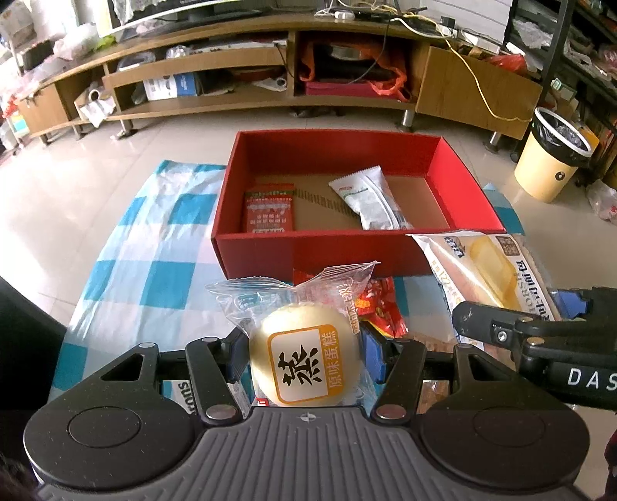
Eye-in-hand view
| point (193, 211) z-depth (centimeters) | 34 |
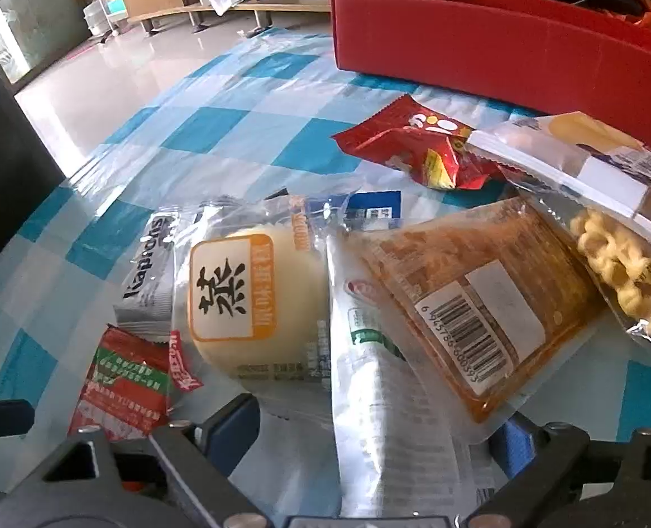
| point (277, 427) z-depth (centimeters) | 16 |
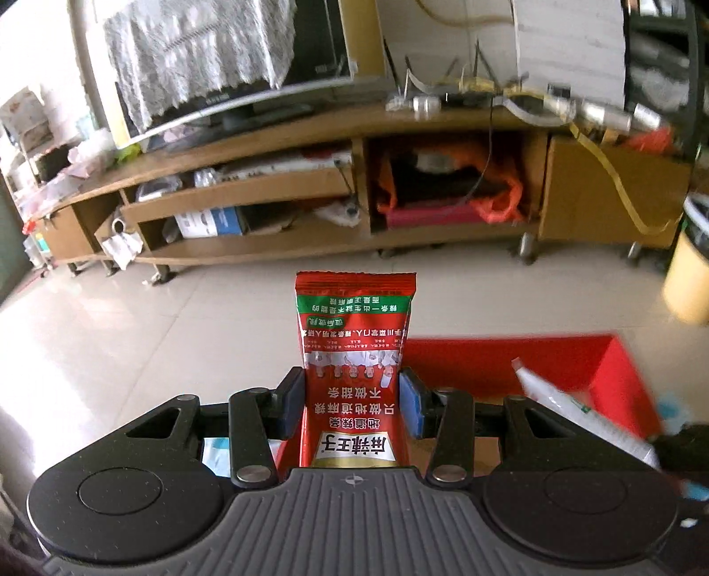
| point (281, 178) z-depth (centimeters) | 65 |
